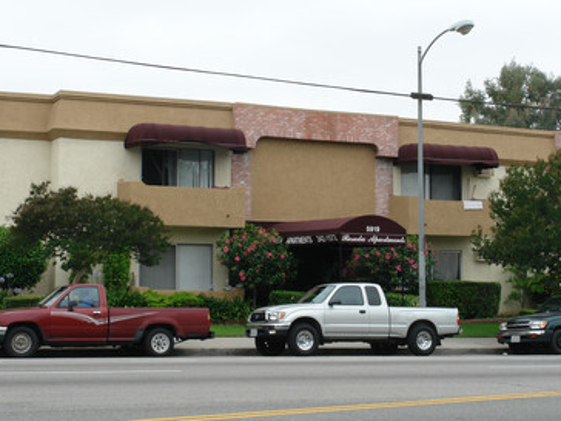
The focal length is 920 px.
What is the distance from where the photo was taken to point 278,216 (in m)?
30.7

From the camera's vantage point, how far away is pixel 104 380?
12.9 metres

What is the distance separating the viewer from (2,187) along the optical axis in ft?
91.5

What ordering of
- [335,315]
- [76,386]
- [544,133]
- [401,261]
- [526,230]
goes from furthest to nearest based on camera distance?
[544,133]
[401,261]
[526,230]
[335,315]
[76,386]

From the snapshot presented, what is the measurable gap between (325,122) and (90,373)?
18.7 meters

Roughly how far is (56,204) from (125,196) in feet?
19.5

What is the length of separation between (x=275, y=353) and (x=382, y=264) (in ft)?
31.2

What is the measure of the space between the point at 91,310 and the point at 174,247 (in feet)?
35.5

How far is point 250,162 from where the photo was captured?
99.2 feet

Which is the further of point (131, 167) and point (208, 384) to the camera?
point (131, 167)

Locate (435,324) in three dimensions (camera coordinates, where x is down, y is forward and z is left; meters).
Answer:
(2.57, 20.98, -3.48)

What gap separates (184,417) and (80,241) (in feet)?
42.7

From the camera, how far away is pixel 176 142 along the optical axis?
28.5 meters

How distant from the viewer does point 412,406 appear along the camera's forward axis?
10.8 m

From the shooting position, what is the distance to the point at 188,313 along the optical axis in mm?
19191

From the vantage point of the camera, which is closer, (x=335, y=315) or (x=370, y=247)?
(x=335, y=315)

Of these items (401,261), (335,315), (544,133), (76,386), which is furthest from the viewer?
(544,133)

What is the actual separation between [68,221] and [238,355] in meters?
5.21

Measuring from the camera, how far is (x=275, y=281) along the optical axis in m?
28.1

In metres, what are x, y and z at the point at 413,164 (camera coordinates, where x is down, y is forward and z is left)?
(-1.62, 32.64, -4.66)

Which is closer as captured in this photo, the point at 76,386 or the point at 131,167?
the point at 76,386

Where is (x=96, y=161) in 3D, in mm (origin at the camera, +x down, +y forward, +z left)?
(-1523, 28221, 5682)

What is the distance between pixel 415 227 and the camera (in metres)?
31.9
